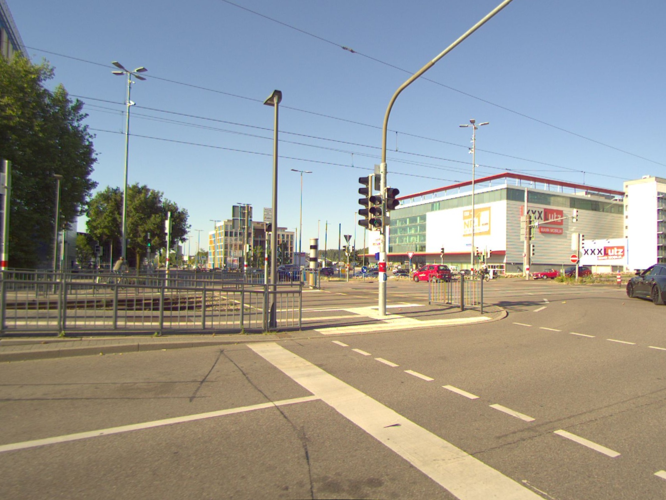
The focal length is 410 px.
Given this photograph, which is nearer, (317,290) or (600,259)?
(317,290)

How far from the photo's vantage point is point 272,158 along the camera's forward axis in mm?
8384

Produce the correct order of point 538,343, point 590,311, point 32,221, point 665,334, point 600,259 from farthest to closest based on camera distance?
point 600,259 → point 32,221 → point 590,311 → point 665,334 → point 538,343

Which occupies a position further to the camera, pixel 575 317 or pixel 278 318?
pixel 575 317

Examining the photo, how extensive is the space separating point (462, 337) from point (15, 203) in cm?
3160

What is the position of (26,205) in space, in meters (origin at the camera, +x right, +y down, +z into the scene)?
(-24.98, -3.48, 33.90)

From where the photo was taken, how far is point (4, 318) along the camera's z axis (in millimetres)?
7348

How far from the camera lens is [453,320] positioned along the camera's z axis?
9.48 meters

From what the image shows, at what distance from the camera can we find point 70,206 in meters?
32.8

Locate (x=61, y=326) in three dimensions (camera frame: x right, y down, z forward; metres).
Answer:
(-4.20, 1.13, 6.42)

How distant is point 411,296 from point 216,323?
8.38m

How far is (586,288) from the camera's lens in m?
19.4

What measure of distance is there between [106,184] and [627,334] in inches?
2146

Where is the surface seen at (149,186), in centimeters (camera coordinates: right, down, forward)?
(-2311, -772, 5208)

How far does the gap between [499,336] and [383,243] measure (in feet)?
12.2

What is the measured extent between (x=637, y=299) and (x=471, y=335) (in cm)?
1079

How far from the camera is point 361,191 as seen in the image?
1066 cm

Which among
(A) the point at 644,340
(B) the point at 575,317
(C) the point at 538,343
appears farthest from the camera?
(B) the point at 575,317

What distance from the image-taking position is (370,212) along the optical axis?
406 inches

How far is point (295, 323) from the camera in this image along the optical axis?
8490mm

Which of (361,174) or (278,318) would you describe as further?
(361,174)

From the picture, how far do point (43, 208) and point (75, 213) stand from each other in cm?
544

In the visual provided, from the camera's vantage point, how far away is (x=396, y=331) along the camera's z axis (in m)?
8.14
